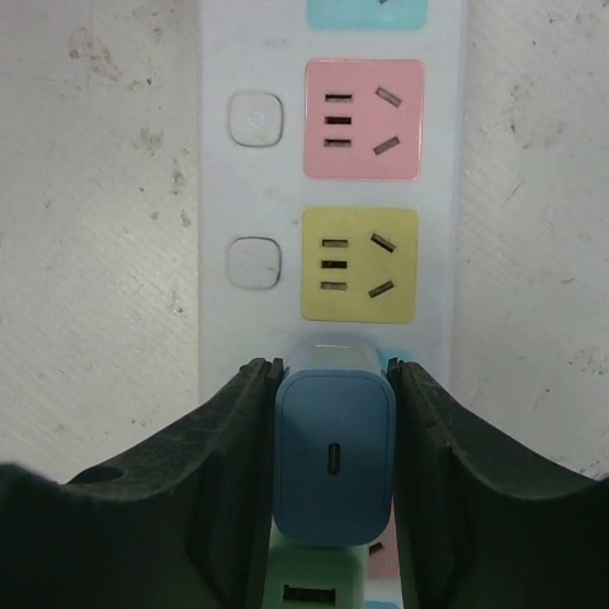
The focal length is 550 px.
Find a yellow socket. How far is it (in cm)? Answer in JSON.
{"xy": [359, 265], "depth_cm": 16.8}
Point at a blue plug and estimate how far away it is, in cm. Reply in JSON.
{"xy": [334, 449], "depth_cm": 12.9}
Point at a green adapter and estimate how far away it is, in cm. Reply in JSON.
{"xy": [312, 577], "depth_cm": 13.3}
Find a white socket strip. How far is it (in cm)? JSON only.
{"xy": [244, 319], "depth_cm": 17.4}
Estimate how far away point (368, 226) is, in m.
0.167
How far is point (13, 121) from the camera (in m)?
0.195
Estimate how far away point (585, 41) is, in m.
0.181
